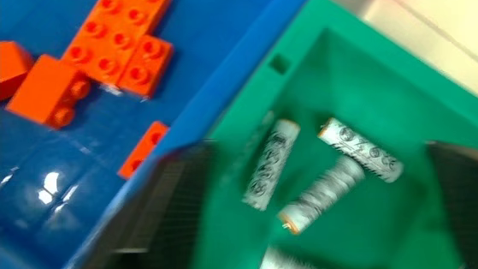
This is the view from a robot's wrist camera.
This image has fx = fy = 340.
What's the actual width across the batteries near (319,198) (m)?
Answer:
0.014
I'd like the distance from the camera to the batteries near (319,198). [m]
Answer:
0.175
